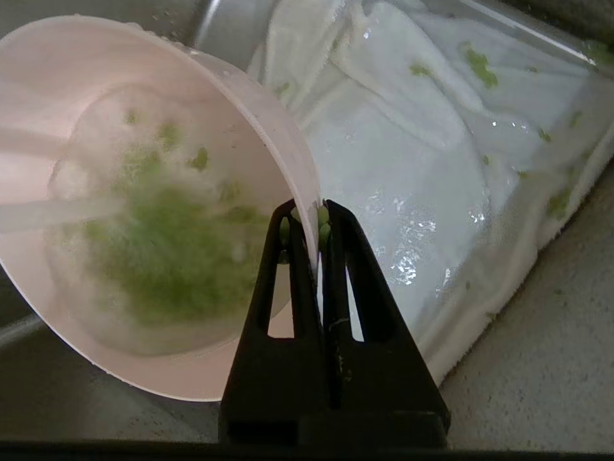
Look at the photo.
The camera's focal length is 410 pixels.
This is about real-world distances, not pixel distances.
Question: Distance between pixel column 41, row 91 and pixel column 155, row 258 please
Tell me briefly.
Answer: Approximately 77 mm.

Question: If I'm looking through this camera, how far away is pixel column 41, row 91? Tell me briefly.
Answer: Roughly 146 mm from the viewpoint.

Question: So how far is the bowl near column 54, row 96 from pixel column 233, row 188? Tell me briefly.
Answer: My estimate is 77 mm.

